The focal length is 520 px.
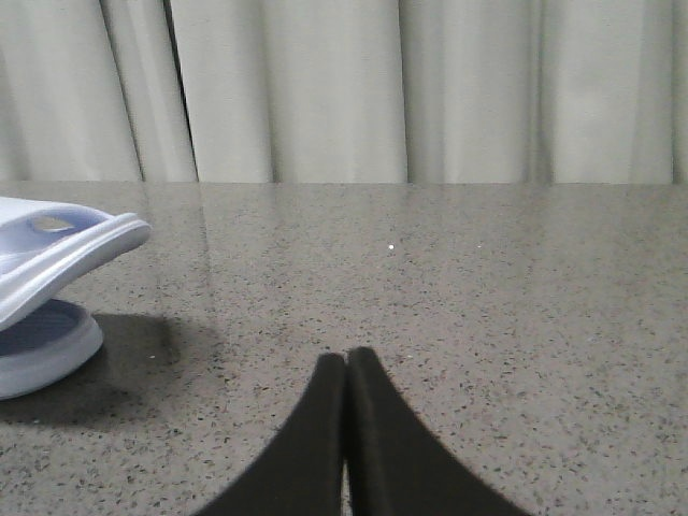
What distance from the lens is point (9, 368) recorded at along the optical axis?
0.857 feet

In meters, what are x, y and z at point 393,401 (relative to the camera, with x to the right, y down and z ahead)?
(0.008, 0.026, 0.089)

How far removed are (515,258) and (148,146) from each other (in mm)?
484

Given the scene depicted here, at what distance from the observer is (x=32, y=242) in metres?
0.252

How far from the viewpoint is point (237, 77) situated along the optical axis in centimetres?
61.8

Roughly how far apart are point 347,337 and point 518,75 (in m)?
0.410

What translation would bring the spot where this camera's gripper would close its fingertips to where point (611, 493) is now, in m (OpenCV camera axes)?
(0.100, 0.063, 0.086)

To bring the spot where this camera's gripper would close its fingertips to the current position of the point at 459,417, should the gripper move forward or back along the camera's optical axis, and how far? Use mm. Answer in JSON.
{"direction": "forward", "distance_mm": 128}

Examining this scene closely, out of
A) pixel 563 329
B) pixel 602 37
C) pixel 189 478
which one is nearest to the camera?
pixel 189 478

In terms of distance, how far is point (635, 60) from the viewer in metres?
0.556

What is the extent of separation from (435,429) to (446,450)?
0.567 ft

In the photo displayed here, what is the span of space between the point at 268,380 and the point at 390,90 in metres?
0.421

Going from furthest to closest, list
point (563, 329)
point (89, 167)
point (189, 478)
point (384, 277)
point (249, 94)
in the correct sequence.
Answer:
point (89, 167)
point (249, 94)
point (384, 277)
point (563, 329)
point (189, 478)

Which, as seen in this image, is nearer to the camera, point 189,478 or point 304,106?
point 189,478

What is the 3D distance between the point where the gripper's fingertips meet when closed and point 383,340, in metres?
0.195

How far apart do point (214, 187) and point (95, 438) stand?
1.440 ft

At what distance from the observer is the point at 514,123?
0.602 meters

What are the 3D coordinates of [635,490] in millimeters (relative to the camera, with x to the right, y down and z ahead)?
(111, 94, 204)

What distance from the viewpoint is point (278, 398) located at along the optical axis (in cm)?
26.3

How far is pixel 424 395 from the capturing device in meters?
0.262

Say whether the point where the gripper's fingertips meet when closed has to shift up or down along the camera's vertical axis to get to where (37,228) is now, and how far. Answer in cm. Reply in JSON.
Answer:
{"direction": "up", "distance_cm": 4.1}

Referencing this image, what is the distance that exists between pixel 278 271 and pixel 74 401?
0.573 feet

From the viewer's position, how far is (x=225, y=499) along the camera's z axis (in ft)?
0.212

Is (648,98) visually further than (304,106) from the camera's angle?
No

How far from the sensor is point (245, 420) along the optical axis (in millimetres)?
249

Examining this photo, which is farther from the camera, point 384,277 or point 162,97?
point 162,97

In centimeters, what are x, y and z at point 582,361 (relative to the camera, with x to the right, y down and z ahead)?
(12.5, 6.1, 28.4)
